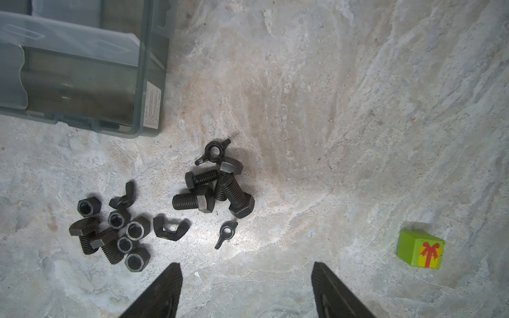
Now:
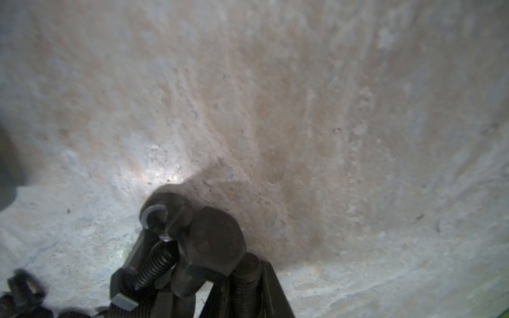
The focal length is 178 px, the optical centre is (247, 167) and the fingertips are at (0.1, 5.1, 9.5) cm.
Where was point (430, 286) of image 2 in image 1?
[342, 209]
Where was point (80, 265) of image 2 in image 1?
[162, 179]
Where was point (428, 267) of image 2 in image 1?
[335, 193]
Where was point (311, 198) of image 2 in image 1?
[270, 146]
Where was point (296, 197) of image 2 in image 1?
[264, 145]
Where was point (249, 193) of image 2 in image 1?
[245, 141]
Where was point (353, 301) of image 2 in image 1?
[302, 220]
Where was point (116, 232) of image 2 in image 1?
[186, 159]
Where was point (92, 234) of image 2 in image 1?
[175, 160]
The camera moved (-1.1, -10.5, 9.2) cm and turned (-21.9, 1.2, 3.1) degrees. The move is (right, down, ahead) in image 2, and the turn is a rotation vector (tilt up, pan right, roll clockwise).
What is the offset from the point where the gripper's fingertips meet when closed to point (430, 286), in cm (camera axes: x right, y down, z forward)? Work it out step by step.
In image 1: (342, 209)
Lens distortion: small
With the camera's turn undone = (342, 209) rotated by (21.9, -1.2, -3.1) degrees = (337, 135)
Shift in y = 135 − 286 = -151 px
Pixels from centre = 135 − 167 = -32 px
Depth = (focal length × move down − pixels from centre × move ahead) / shift = (178 × (-10.5) − (-32) × 9.2) / (-151) = (-1869 − (-294.4)) / (-151) = -1574.6 / (-151) = 10.4 cm
Right of the camera ≈ 10.8 cm
Down from the camera ≈ 6.4 cm
From the fingertips = (right, down, depth) − fingertips = (10.8, 6.4, 10.4) − (0.1, 5.1, 9.5) = (10.7, 1.3, 0.9) cm
Between the fingers? no
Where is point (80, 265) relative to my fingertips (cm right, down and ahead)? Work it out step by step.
In image 1: (162, 179)
Lens distortion: small
With the camera's turn undone = (162, 179) rotated by (21.9, -1.2, -3.1) degrees = (152, 114)
Shift in y = 114 − 265 = -151 px
Pixels from centre = 114 − 167 = -53 px
Depth = (focal length × move down − pixels from centre × move ahead) / shift = (178 × (-10.5) − (-53) × 9.2) / (-151) = (-1869 − (-487.6)) / (-151) = -1381.4 / (-151) = 9.1 cm
Right of the camera ≈ -8.6 cm
Down from the camera ≈ 4.7 cm
From the fingertips = (right, down, depth) − fingertips = (-8.6, 4.7, 9.1) − (0.1, 5.1, 9.5) = (-8.7, -0.4, -0.4) cm
Between the fingers? no
